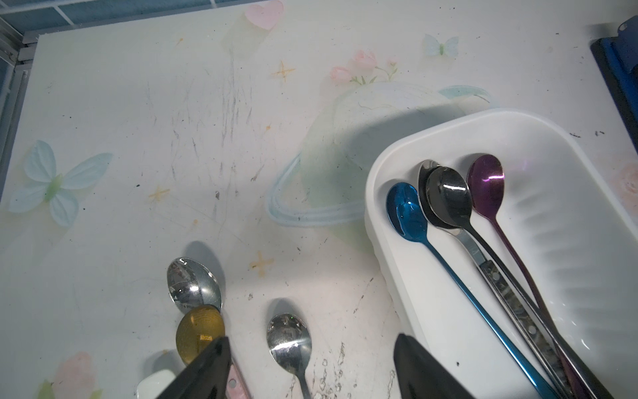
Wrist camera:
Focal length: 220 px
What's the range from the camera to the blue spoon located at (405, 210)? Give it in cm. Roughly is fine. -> 20
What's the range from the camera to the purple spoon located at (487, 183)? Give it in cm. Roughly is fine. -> 21
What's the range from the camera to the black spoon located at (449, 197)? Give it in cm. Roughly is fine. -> 19
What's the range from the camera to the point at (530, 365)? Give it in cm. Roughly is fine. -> 18
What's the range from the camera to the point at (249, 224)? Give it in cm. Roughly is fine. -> 23
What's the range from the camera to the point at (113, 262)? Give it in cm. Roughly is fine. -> 22
